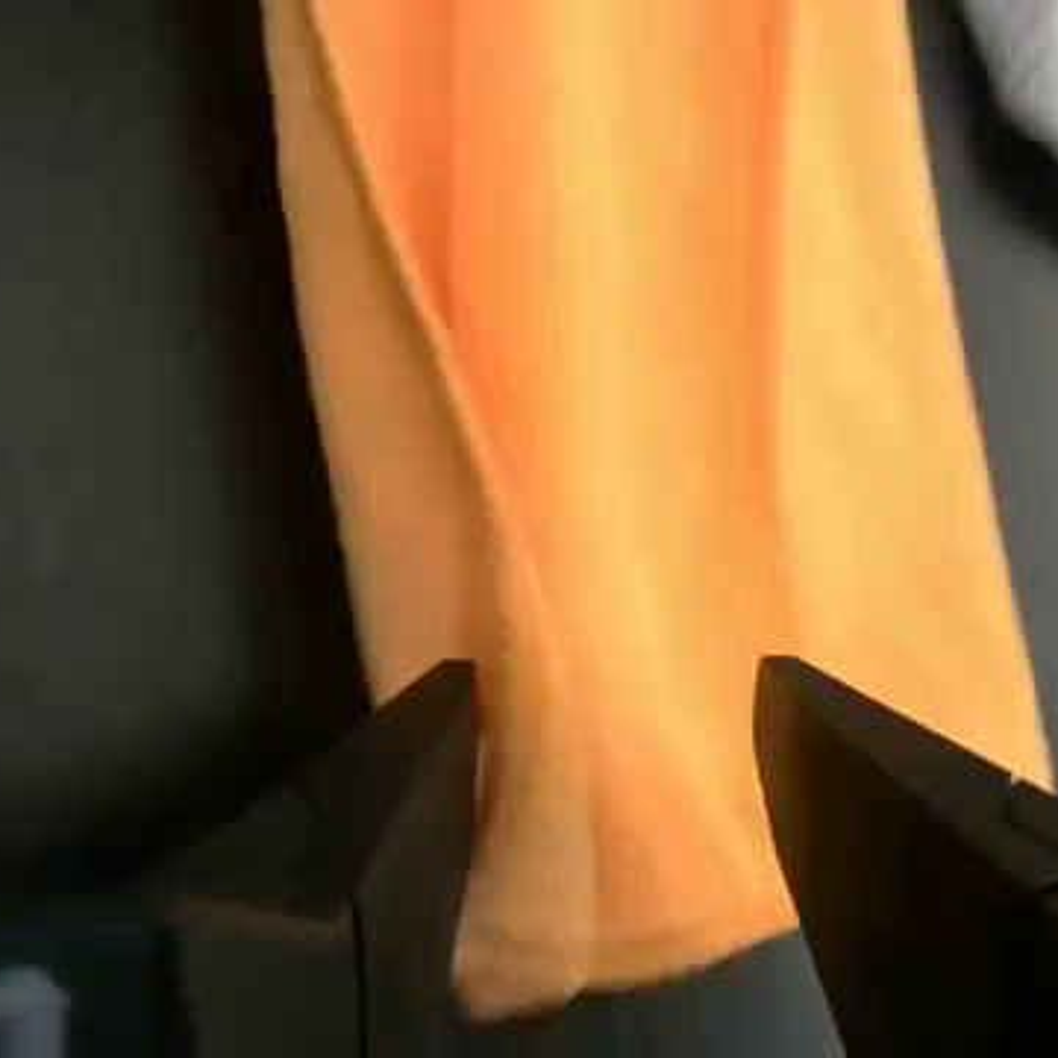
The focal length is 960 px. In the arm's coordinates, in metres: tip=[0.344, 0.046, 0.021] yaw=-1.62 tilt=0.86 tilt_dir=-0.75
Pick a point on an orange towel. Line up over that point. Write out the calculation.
Orange towel: pixel (639, 383)
Where the gripper would land: (574, 700)
Gap right in the picture ≈ 0.015 m
Gap up in the picture ≈ 0.046 m
Picture right, in the arm's axes = (cos(yaw), sin(yaw)) = (cos(-1.62), sin(-1.62)) = (-0.049, -0.999)
Picture up, in the arm's axes = (-sin(yaw), cos(yaw)) = (0.999, -0.049)
Move = gap right × picture right + gap up × picture up = 0.015 × (-0.049, -0.999) + 0.046 × (0.999, -0.049) = (0.045, -0.017) m
New position = tip + move = (0.344, 0.046) + (0.045, -0.017) = (0.389, 0.029) m
Distance to move = √(0.045² + (-0.017)²) = 0.048 m
Already lined up (within 0.02 m)? 0.048 ≥ 0.02, so no
